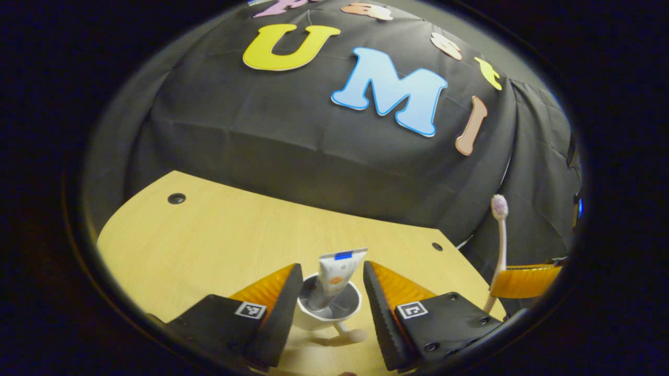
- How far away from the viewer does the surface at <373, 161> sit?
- 493 mm
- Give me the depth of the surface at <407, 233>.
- 557 mm
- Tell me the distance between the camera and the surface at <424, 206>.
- 596 mm
